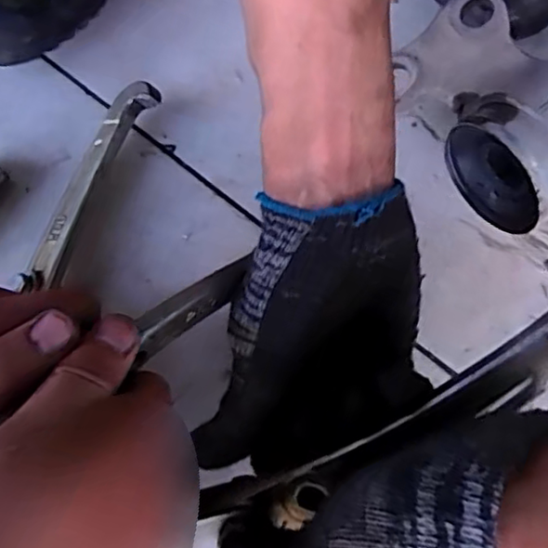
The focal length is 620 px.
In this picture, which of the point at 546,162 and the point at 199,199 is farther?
the point at 199,199

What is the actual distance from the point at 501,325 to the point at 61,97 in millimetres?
319

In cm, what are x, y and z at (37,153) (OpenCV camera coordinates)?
(-15.8, -8.1, 40.7)

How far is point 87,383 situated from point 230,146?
0.220 metres

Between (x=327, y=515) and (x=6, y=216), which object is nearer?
(x=327, y=515)

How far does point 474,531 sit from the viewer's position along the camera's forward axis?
19.1 centimetres

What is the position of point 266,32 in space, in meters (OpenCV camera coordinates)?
(-0.004, -0.106, 0.262)

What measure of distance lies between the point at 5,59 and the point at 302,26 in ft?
0.760

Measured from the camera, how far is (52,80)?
0.417m

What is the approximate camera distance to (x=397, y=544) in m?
0.200

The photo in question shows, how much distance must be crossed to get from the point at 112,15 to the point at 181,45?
56 millimetres

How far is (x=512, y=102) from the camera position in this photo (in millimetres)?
320

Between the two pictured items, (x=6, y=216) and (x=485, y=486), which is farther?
(x=6, y=216)

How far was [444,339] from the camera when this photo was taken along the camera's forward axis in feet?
1.240

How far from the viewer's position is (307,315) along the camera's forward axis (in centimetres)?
26.9

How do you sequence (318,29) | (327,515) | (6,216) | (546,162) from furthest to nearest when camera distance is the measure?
(6,216) → (546,162) → (318,29) → (327,515)

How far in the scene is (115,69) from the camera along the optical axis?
0.418 m

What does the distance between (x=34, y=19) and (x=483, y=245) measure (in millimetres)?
316

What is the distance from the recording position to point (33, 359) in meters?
0.233

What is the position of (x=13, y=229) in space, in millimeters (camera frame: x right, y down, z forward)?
(-162, -29, 387)

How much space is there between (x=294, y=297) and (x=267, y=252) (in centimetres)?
2.3

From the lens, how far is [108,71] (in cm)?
41.8

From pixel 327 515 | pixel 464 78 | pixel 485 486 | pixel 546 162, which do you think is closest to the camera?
pixel 485 486
